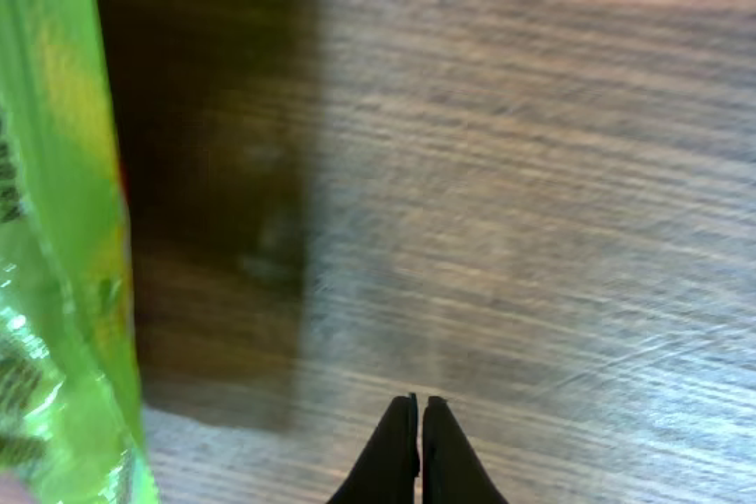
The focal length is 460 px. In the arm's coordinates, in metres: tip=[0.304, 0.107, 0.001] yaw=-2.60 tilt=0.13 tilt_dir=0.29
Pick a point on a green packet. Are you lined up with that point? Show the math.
Green packet: at (56, 380)
Going straight down, the gripper lands at: (425, 377)
Error right in the image ≈ -0.067 m
Error up in the image ≈ 0.012 m
Image right, in the arm's axes = (cos(yaw), sin(yaw)) = (cos(-2.60), sin(-2.60)) = (-0.857, -0.516)
Image up, in the arm's axes = (-sin(yaw), cos(yaw)) = (0.516, -0.857)
Move = error right * image right + error up * image up = -0.067 * (-0.857, -0.516) + 0.012 * (0.516, -0.857) = (0.064, 0.024) m
Goal = tip + move = (0.304, 0.107) + (0.064, 0.024) = (0.368, 0.131) m
Distance to move = sqrt(0.064^2 + 0.024^2) = 0.068 m
Lined up (within 0.02 m)? 0.068 >= 0.02, so no
